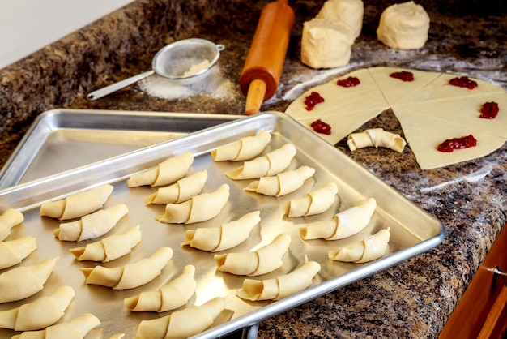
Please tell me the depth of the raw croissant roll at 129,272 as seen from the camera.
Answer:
89.6 cm
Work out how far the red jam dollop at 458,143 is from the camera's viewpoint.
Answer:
109.8 cm
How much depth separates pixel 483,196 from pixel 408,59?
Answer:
27.1 cm
